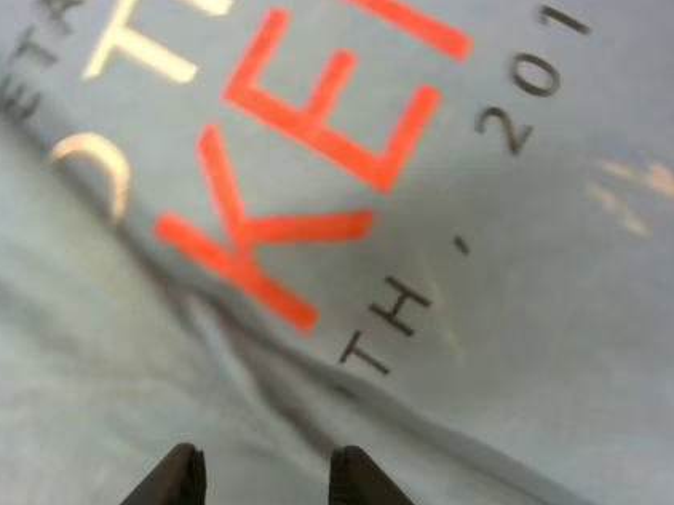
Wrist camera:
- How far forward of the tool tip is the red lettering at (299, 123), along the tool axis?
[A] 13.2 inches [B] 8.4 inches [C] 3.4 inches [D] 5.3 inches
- C
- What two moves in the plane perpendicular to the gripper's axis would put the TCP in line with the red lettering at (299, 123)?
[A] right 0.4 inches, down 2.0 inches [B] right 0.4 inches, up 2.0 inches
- B
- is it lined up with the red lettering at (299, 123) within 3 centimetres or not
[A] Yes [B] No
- B
